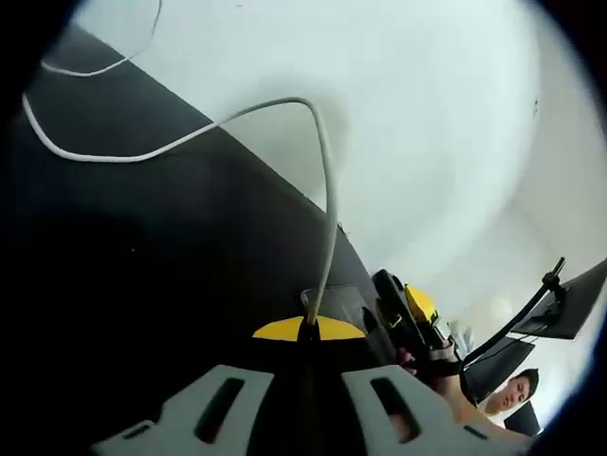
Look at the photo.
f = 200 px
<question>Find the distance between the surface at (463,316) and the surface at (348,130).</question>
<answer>It's about 2148mm.</answer>
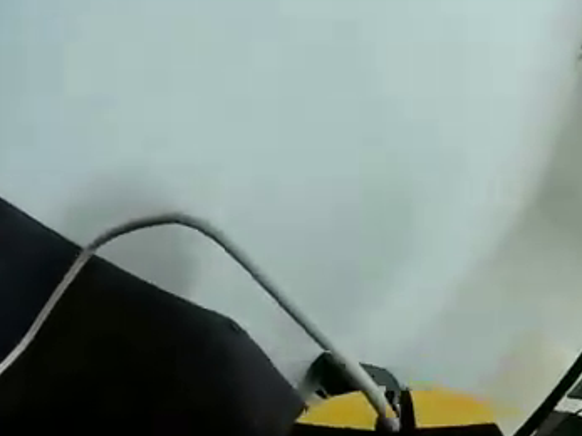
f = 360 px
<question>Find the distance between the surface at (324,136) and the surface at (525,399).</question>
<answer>It's about 2111mm.</answer>
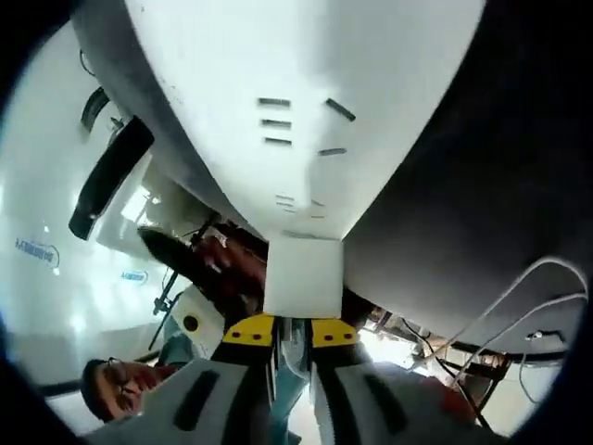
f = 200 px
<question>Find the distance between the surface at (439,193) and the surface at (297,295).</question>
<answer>It's about 92mm.</answer>
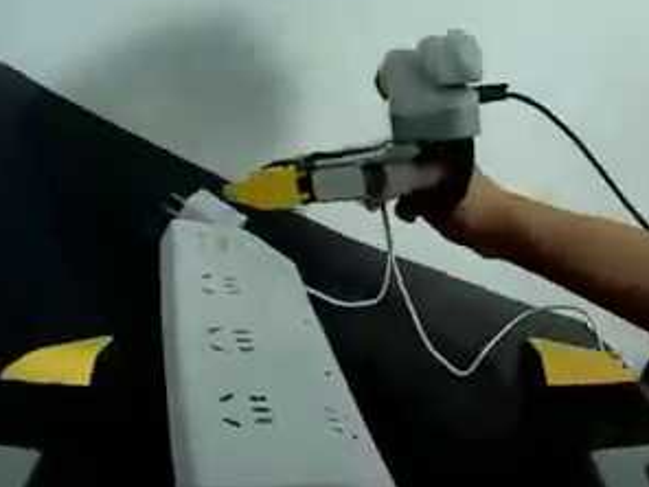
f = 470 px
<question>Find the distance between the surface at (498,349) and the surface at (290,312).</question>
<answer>It's about 333mm.</answer>
